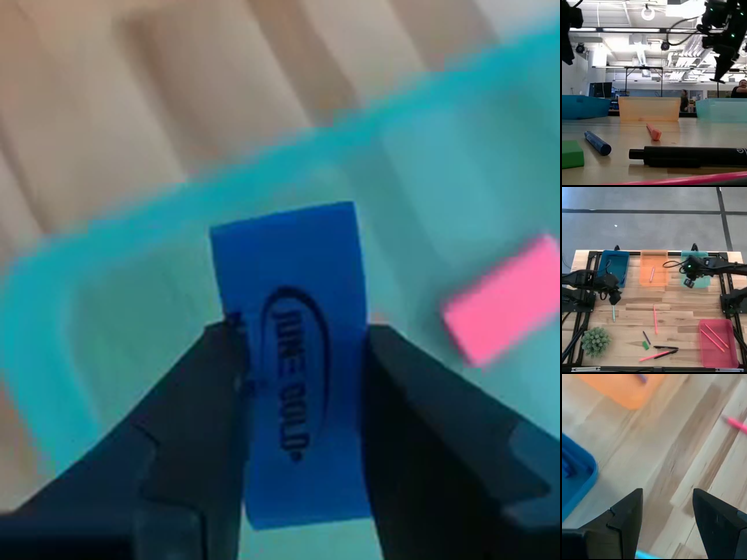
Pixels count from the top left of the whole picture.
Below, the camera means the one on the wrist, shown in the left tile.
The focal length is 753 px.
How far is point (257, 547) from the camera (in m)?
0.23
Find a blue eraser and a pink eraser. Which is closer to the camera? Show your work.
Blue eraser: at (290, 313), depth ≈ 9.9 cm
Pink eraser: at (514, 297), depth ≈ 24.4 cm
Depths: 9.9 < 24.4
Closer: blue eraser
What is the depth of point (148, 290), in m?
0.23
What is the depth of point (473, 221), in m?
0.25
